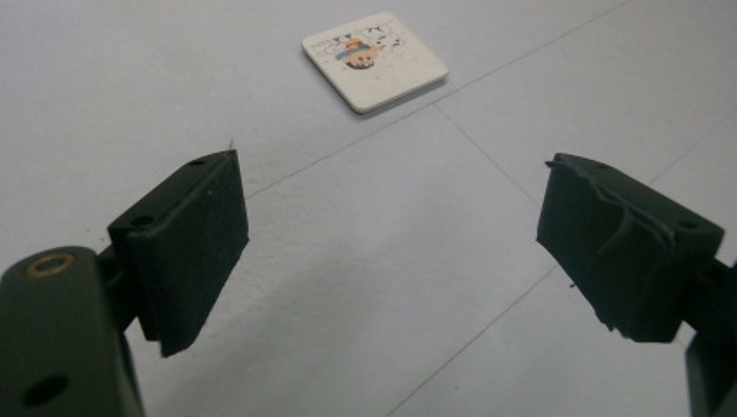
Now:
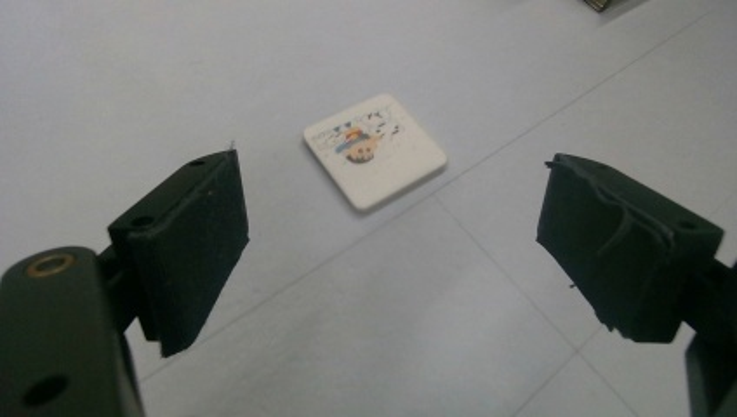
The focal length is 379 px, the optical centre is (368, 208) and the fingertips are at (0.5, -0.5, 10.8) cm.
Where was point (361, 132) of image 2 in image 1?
[361, 43]
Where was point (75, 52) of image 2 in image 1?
out of view
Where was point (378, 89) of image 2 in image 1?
[378, 8]
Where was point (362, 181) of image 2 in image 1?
[362, 86]
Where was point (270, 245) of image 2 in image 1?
[266, 141]
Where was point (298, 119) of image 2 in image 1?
[296, 31]
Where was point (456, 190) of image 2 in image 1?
[457, 100]
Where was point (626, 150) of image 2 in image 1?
[626, 75]
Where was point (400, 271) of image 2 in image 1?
[401, 169]
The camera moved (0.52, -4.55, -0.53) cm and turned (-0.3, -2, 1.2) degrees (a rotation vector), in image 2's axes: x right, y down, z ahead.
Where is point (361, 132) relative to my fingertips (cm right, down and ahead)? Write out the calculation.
Match in image 1: (361, 43)
Lens distortion: small
Corrected for the turn = (361, 43) rotated by (0.3, 2, -1.2) degrees = (371, 41)
Disparity in y = 41 - 132 = -91 px
Pixels from centre = 41 - 208 = -167 px
Depth = (focal length * move down - pixels from centre * move ahead) / disparity = (379 * (-4.55) - (-167) * (-0.53)) / (-91) = (-1724.45 - 88.51) / (-91) = -1812.96 / (-91) = 19.9 cm
Right of the camera = (x - centre x) * depth / focal length = (361 - 368) * 19.9 / 379 = -0.4 cm
Down from the camera = (y - centre y) * depth / focal length = (132 - 208) * 19.9 / 379 = -4.0 cm
Offset = (right, down, depth) - fingertips = (-0.4, -4.0, 19.9) - (0.5, -0.5, 10.8) = (-0.9, -3.5, 9.1) cm
Would closing now pinch that exact spot? no
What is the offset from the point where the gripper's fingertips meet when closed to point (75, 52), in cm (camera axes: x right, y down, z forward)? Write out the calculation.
Match in image 1: out of view, so can't triangulate
Depth by eye ≈ 22.0 cm
Right of the camera ≈ -17.2 cm
Down from the camera ≈ -9.2 cm
Offset = (right, down, depth) - fingertips = (-17.2, -9.2, 22.0) - (0.5, -0.5, 10.8) = (-17.7, -8.7, 11.2) cm
Would closing now pinch that exact spot? no
